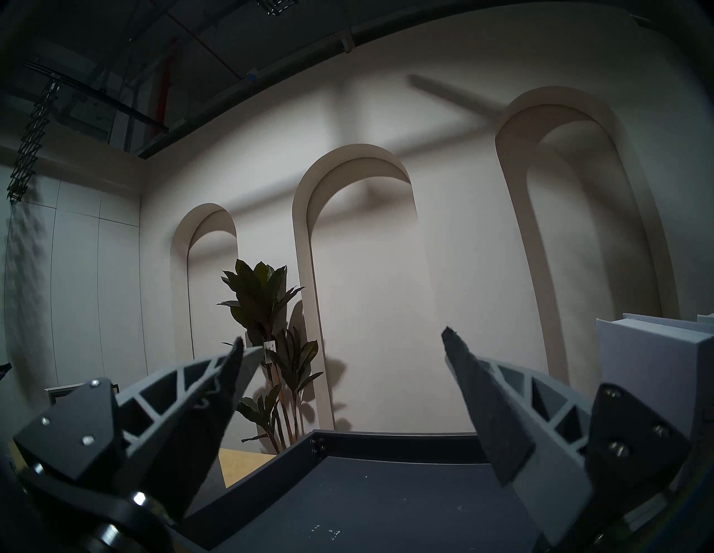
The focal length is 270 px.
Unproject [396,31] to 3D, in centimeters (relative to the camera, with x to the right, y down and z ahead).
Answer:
(31.7, -181.9, 173.1)

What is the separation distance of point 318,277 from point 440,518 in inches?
66.18

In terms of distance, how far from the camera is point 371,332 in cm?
173.9

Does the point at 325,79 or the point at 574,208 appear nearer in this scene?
the point at 574,208

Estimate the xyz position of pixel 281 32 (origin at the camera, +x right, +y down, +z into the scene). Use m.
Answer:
(-0.921, -3.151, 2.983)

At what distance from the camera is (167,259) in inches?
86.80

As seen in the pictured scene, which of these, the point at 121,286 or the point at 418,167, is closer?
the point at 418,167

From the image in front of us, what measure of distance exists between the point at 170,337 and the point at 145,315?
411 millimetres

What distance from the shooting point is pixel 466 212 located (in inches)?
55.68

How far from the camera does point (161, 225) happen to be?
2.280 metres

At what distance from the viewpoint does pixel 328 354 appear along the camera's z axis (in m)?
1.836

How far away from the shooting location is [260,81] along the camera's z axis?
2017 millimetres

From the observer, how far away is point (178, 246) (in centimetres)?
230.5

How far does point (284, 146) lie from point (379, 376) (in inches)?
67.34

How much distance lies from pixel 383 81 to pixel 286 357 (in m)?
1.884

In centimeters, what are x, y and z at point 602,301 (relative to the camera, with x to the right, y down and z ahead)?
(136.0, 12.9, 128.4)

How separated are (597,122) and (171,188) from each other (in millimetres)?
3311

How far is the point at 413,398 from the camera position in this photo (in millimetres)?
1605

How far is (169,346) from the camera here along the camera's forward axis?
83.44 inches

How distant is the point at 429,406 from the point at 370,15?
353.2cm

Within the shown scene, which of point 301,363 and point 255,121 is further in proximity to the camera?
point 255,121

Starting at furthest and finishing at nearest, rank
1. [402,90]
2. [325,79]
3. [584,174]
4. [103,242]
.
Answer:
1. [103,242]
2. [325,79]
3. [402,90]
4. [584,174]

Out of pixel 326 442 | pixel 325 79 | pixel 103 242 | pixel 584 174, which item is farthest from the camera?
pixel 103 242
